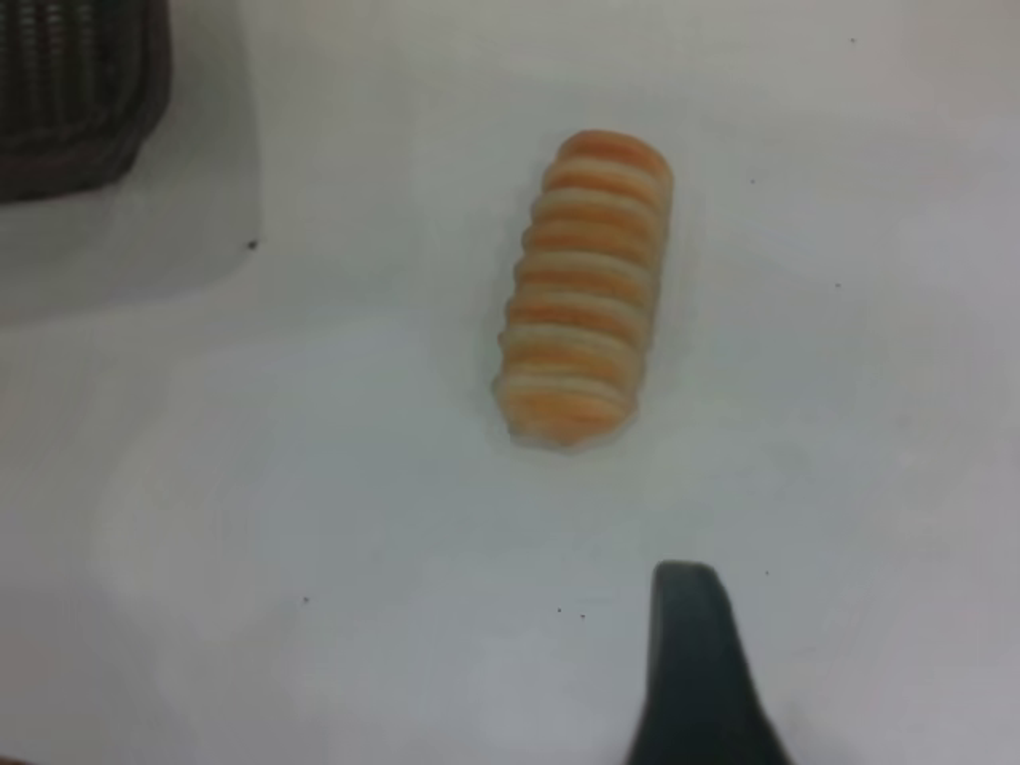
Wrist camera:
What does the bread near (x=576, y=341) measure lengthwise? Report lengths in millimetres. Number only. 142
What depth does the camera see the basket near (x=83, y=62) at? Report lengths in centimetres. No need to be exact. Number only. 47
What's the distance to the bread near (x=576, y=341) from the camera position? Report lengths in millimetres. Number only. 396
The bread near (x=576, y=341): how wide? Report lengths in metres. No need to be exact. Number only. 0.06
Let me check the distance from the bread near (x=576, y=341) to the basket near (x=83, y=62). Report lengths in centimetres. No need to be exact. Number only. 28
